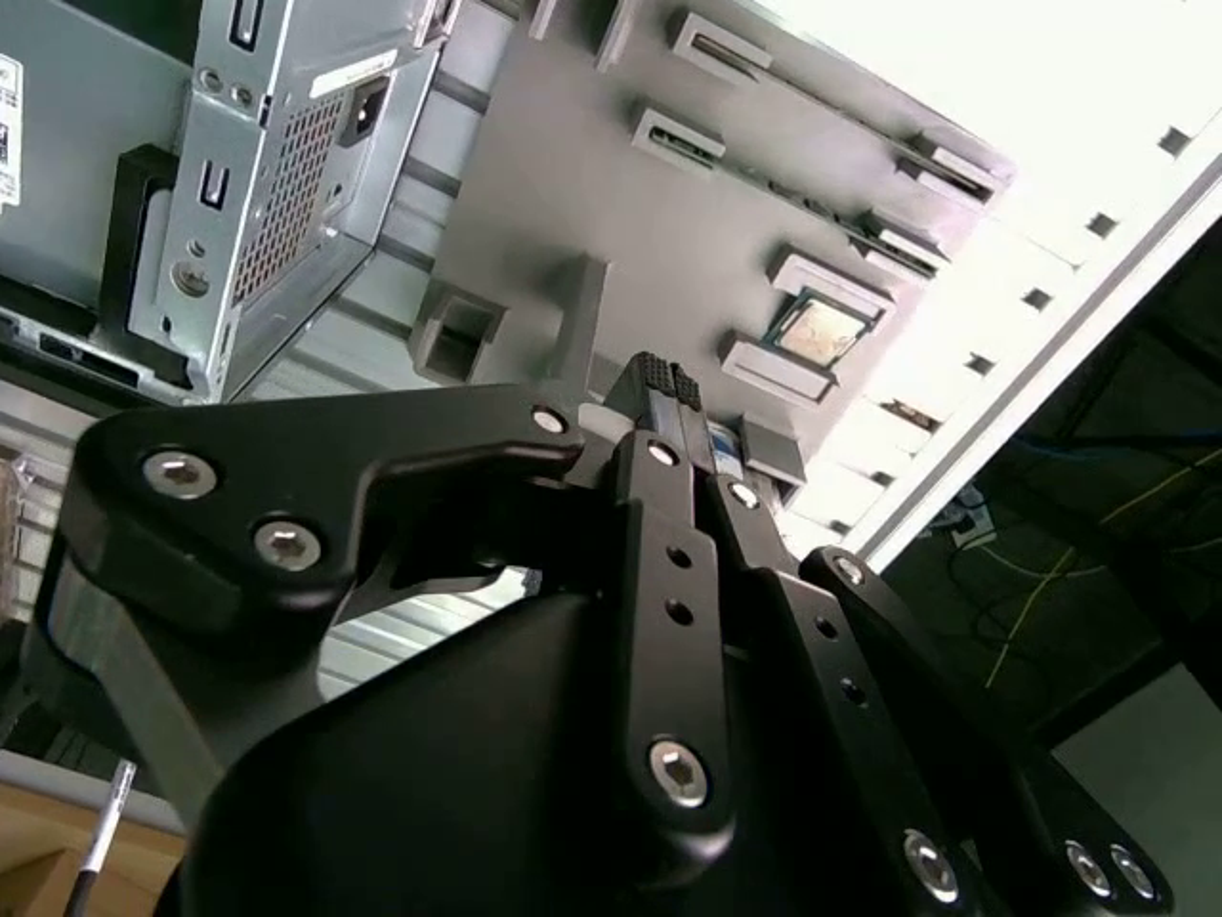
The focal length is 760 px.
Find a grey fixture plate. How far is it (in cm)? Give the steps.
Pixel: (558, 186)
Edges: (476, 145), (916, 299)
Size in pixels = √((916 - 476)² + (299 - 145)²) = 466 px
Actual size ≈ 21.3 cm
Distance from the camera = focal length × actual size / size in pixels = 760 × 21.3 / 466 = 34.7 cm
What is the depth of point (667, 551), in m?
0.10
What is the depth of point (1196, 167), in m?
0.32
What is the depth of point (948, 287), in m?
0.36
